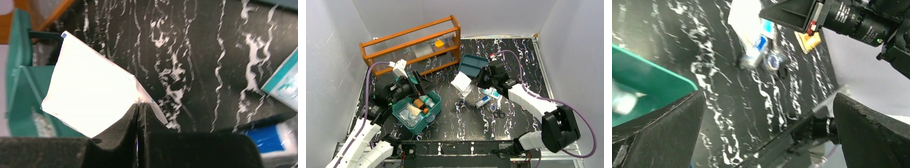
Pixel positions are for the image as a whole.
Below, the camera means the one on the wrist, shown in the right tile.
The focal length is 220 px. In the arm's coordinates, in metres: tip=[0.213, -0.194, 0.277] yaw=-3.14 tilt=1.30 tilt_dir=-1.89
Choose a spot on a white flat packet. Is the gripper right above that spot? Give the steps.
White flat packet: at (745, 4)
Going straight down, the gripper lands at: (634, 112)
Gap right in the picture ≈ 0.075 m
Gap up in the picture ≈ 0.152 m
Picture right, in the arm's axes = (cos(yaw), sin(yaw)) = (cos(-3.14), sin(-3.14)) = (-1.000, -0.002)
Picture up, in the arm's axes = (-sin(yaw), cos(yaw)) = (0.002, -1.000)
Move = gap right × picture right + gap up × picture up = 0.075 × (-1.000, -0.002) + 0.152 × (0.002, -1.000) = (-0.075, -0.152) m
Target = tip + move = (0.213, -0.194) + (-0.075, -0.152) = (0.138, -0.346) m
Distance to move = √((-0.075)² + (-0.152)²) = 0.169 m
Lined up (within 0.02 m)? 0.169 ≥ 0.02, so no
